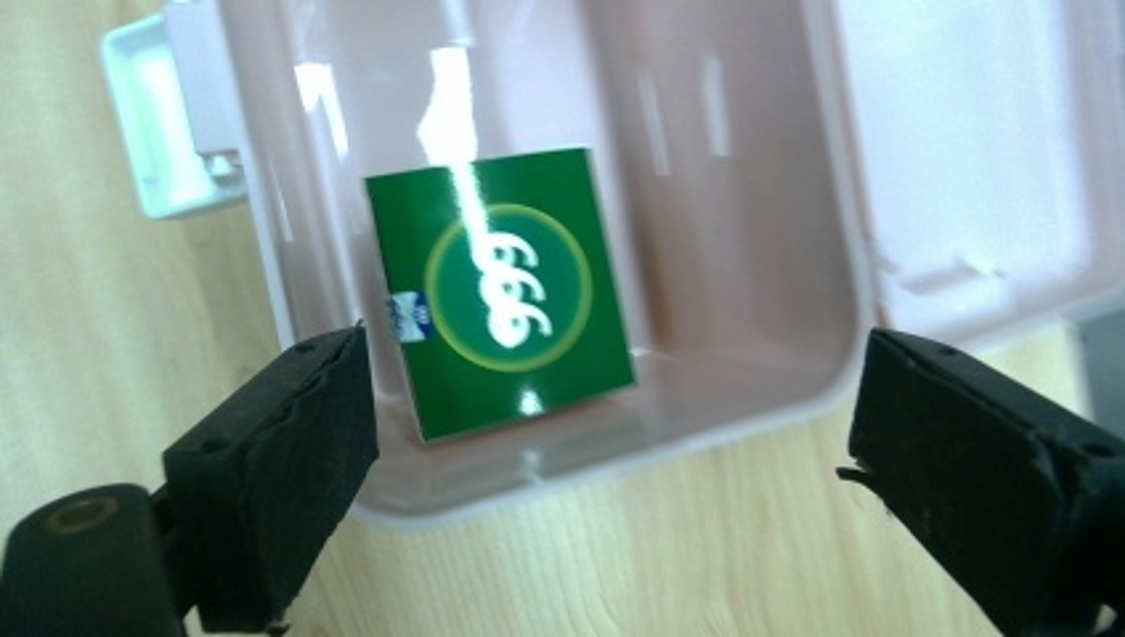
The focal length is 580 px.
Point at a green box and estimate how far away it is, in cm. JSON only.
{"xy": [505, 311], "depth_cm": 18.6}
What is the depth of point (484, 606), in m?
0.266
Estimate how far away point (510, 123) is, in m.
0.261
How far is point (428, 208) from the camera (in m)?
0.179
